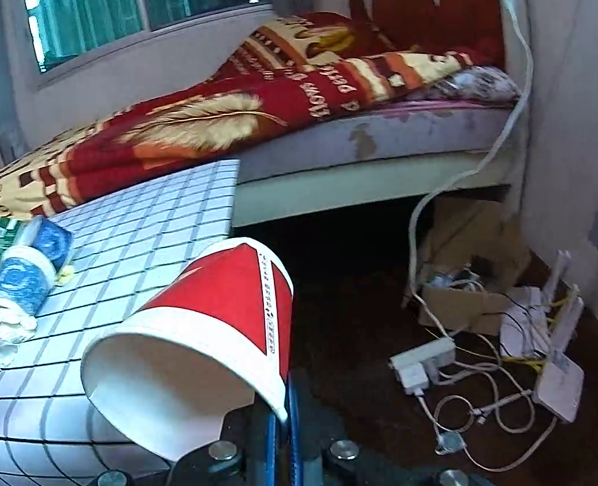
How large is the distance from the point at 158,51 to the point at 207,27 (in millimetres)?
320

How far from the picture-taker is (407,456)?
1.695ft

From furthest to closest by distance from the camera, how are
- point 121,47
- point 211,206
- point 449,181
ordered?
point 121,47 → point 449,181 → point 211,206

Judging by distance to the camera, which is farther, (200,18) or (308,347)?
(200,18)

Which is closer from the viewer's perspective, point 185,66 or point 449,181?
point 449,181

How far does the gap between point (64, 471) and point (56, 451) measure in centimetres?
2.2

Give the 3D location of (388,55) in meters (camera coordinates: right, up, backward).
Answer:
(0.205, 0.429, -0.708)

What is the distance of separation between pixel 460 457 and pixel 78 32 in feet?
8.78

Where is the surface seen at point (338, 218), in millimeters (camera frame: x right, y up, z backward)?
(139, 88, -1233)

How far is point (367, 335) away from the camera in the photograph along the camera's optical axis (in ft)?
2.59

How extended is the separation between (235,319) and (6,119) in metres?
2.50

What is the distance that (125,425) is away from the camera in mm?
108

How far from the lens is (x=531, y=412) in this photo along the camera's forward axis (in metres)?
0.53

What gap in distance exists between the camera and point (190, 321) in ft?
0.31

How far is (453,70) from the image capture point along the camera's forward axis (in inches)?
26.25

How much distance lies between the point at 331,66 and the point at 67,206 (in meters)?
0.63

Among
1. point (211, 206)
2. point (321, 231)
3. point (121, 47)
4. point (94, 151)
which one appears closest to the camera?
point (211, 206)

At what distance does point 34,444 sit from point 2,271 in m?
0.20

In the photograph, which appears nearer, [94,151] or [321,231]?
[94,151]

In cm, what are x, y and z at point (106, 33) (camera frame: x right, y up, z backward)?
(-114.7, 135.3, -168.9)

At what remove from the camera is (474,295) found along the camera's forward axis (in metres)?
0.70

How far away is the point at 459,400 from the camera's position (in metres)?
0.59

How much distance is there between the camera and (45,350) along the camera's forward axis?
0.25 metres
